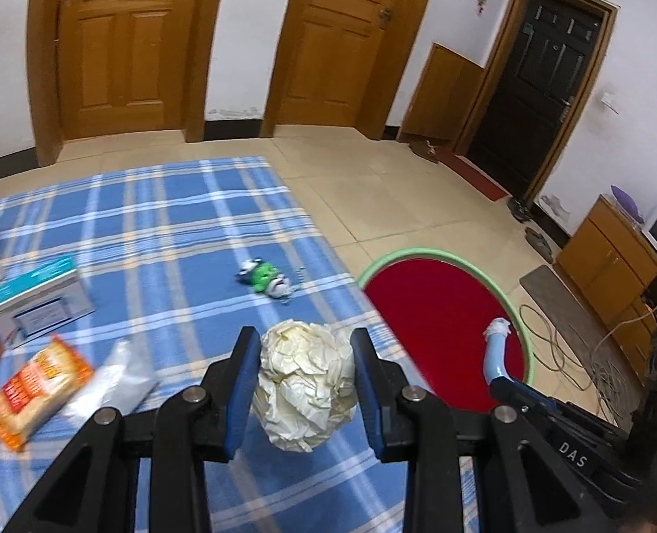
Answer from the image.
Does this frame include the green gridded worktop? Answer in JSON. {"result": false}
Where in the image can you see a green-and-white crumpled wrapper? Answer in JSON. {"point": [266, 276]}
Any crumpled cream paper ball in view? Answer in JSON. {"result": true}
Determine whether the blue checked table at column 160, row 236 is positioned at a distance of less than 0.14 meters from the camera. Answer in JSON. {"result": false}
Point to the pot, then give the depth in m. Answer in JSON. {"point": null, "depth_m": null}
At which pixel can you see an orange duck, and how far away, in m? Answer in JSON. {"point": null, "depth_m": null}
